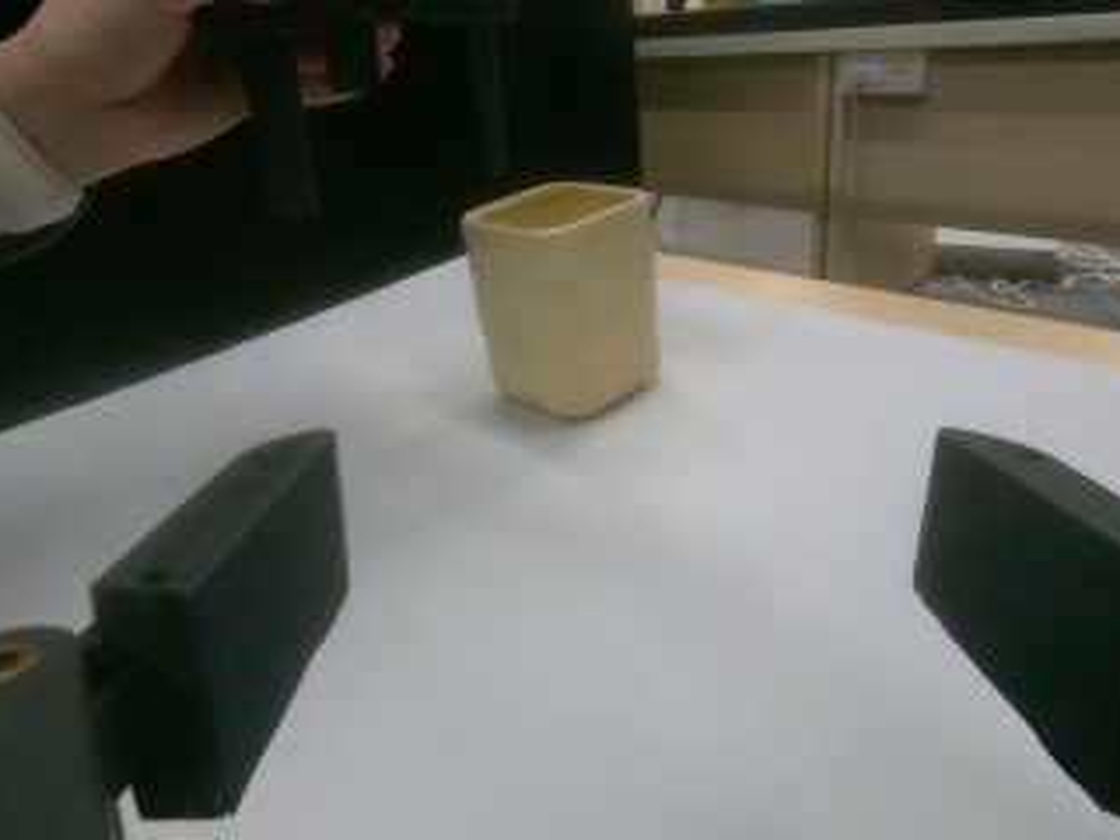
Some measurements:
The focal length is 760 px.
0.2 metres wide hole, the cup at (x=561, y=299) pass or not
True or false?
True
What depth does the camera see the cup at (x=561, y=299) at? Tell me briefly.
From the viewpoint of this photo, the cup at (x=561, y=299) is 381 millimetres away.
